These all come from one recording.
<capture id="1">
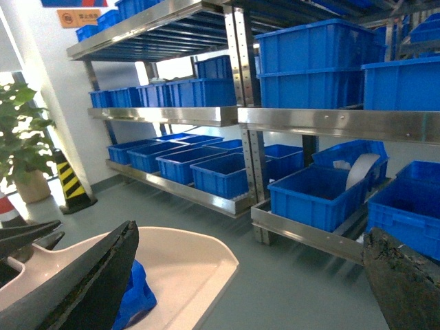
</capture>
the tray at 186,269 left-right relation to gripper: left
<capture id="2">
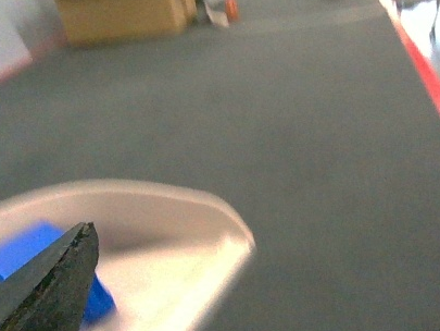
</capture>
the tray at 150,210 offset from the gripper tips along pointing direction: 14.8 cm
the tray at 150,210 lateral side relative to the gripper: left
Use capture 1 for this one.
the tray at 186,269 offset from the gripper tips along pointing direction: 13.5 cm
